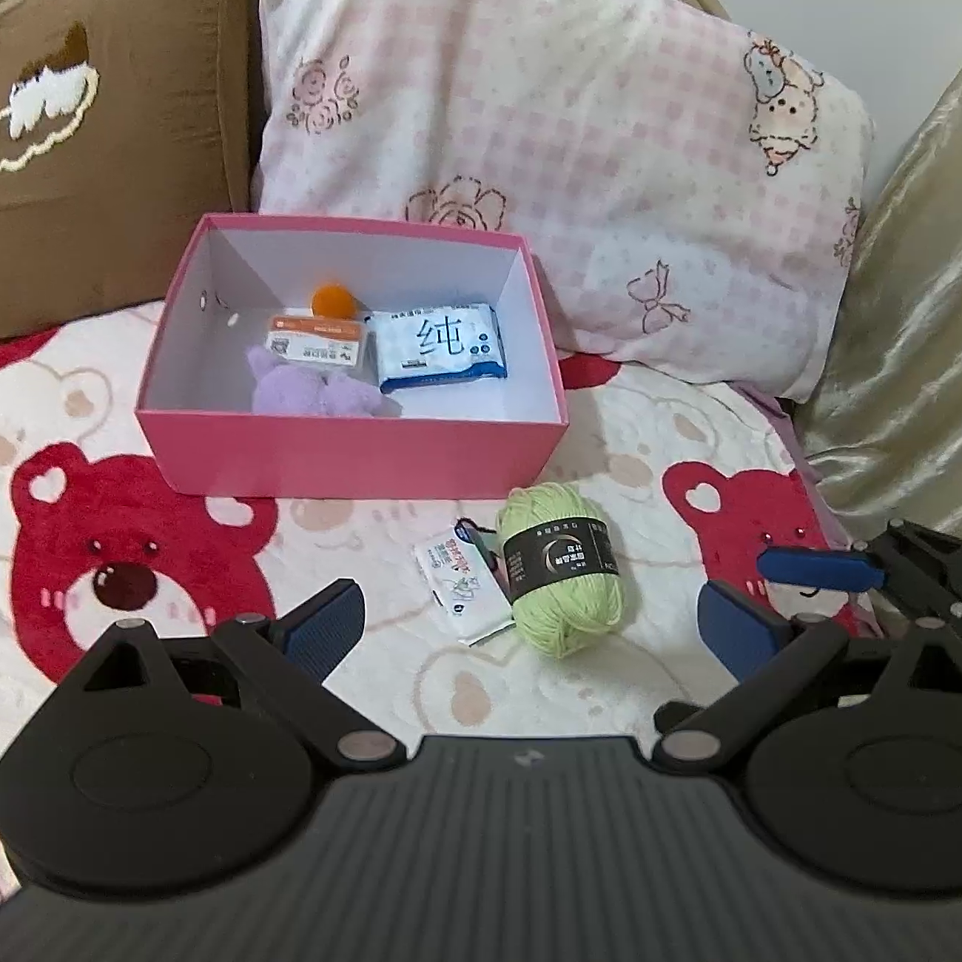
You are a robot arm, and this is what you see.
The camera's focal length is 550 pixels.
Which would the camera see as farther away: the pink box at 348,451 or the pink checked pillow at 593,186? the pink checked pillow
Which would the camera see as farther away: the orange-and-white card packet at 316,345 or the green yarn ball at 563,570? the orange-and-white card packet
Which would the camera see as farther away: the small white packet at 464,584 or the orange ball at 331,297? the orange ball
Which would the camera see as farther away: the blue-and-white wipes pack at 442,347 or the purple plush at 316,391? the blue-and-white wipes pack
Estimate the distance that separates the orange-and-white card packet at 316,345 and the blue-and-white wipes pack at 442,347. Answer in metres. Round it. 0.11 metres
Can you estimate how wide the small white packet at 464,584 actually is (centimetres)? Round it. 4 centimetres
